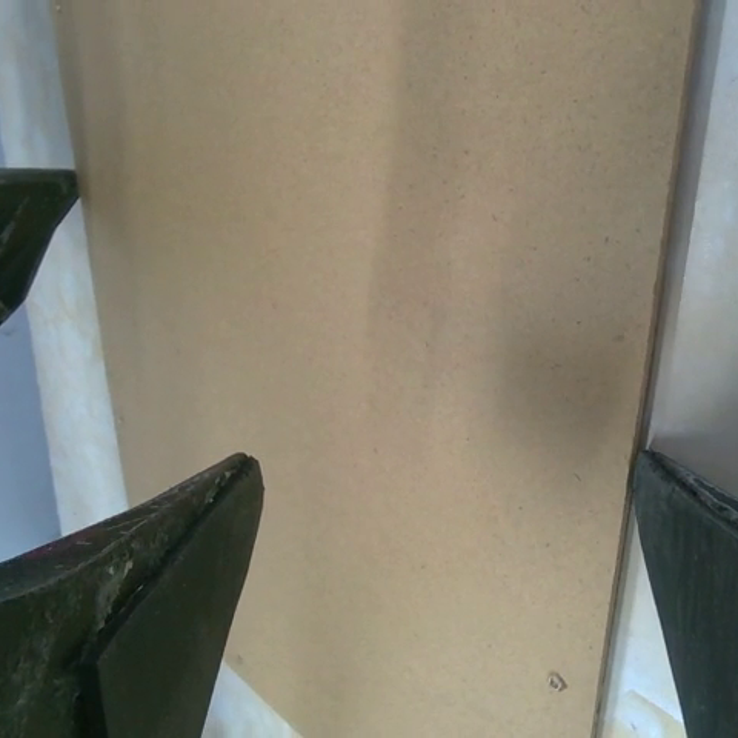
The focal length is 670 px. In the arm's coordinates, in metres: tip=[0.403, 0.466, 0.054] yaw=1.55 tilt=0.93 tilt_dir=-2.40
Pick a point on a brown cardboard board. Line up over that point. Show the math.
Brown cardboard board: at (375, 168)
Going straight down, the gripper lands at: (527, 433)
Error right in the picture: about -0.050 m
Error up in the picture: about 0.066 m
Picture right, in the arm's axes = (cos(yaw), sin(yaw)) = (cos(1.55), sin(1.55)) = (0.021, 1.000)
Picture up, in the arm's axes = (-sin(yaw), cos(yaw)) = (-1.000, 0.021)
Move = error right * picture right + error up * picture up = -0.050 * (0.021, 1.000) + 0.066 * (-1.000, 0.021) = (-0.067, -0.049) m
Goal = tip + move = (0.403, 0.466) + (-0.067, -0.049) = (0.336, 0.417) m
Length of the move = sqrt((-0.067)^2 + (-0.049)^2) = 0.083 m
Lined up before the move (within 0.02 m)? 0.083 >= 0.02, so no
